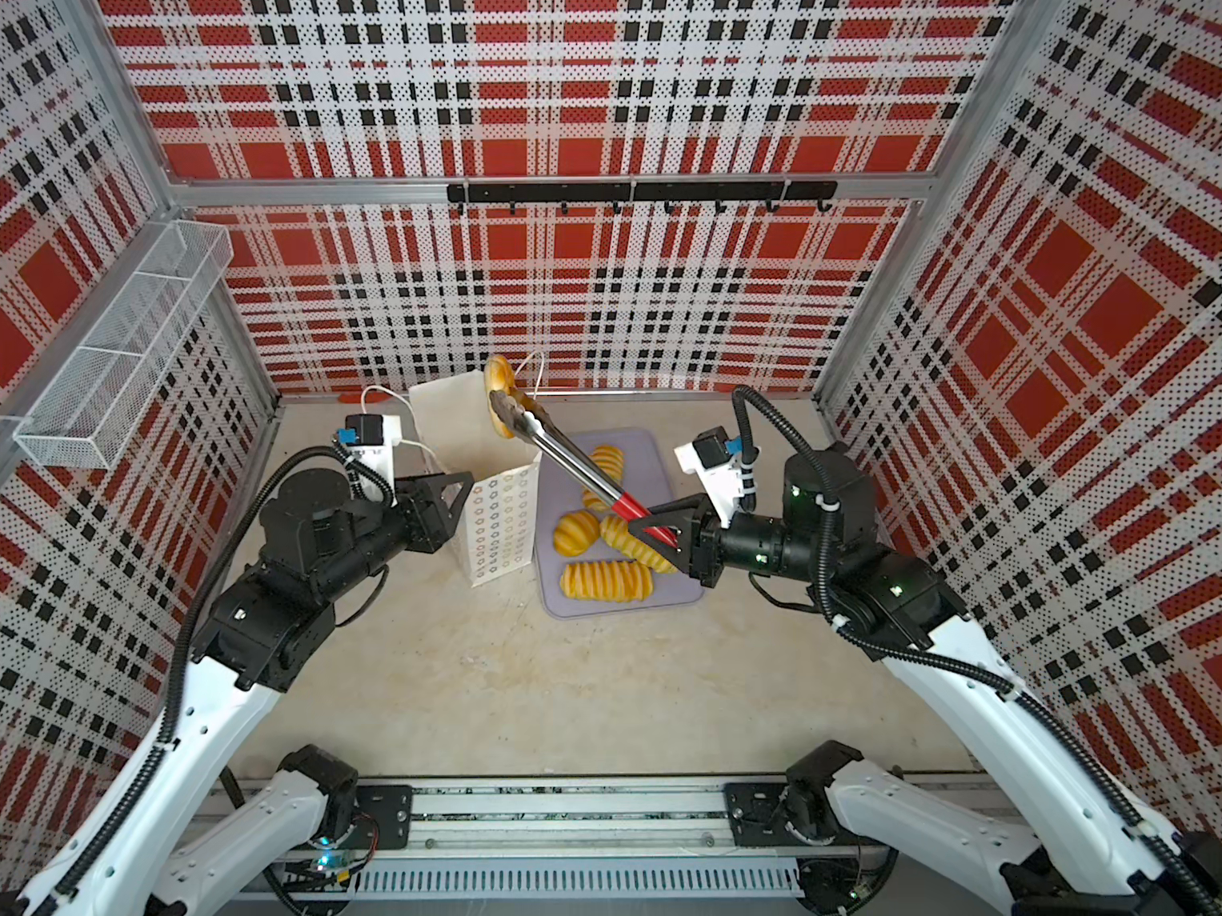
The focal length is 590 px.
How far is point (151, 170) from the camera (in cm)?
86.6
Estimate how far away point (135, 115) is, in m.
0.816
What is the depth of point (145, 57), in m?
0.786
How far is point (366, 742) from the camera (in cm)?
81.2
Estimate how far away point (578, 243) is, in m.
1.011
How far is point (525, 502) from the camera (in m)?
0.840
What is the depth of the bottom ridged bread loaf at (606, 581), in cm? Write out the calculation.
Physical size ≈ 14.9 cm
Endpoints: (559, 581), (654, 581)
Size in the image = 654 - 559 = 95 px
Distance = focal length * physical size / size in the image = 590 * 14.9 / 95 = 92.5 cm
